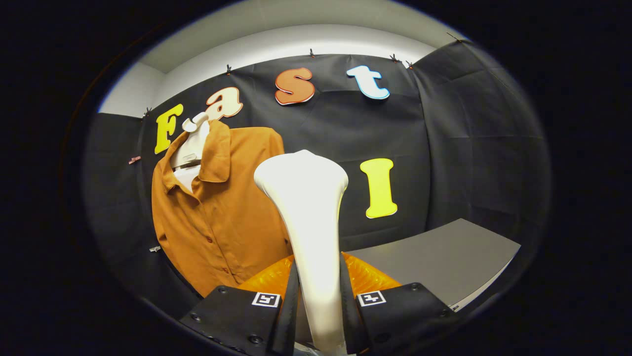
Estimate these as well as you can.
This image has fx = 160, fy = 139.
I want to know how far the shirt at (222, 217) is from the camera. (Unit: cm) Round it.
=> 28 cm.
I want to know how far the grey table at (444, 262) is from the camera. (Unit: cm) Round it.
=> 24 cm.
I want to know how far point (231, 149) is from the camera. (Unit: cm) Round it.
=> 29 cm.
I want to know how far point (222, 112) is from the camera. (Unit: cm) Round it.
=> 64 cm.
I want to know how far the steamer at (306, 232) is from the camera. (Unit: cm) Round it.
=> 11 cm.
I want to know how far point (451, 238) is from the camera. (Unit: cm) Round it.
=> 31 cm.
